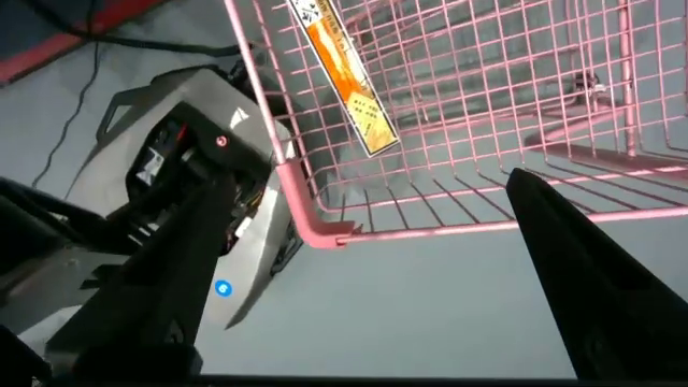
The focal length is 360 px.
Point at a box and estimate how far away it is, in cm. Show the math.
Position in the image: (346, 79)
Edge pixels: (328, 79), (361, 62)
Size in pixels = √((361 − 328)² + (79 − 62)²) = 37 px
True size ≈ 3.9 cm
Distance from the camera = focal length × true size / size in pixels = 360 × 3.9 / 37 = 37.9 cm
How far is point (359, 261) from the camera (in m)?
1.14
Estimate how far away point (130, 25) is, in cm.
106.3
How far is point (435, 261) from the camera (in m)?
1.09
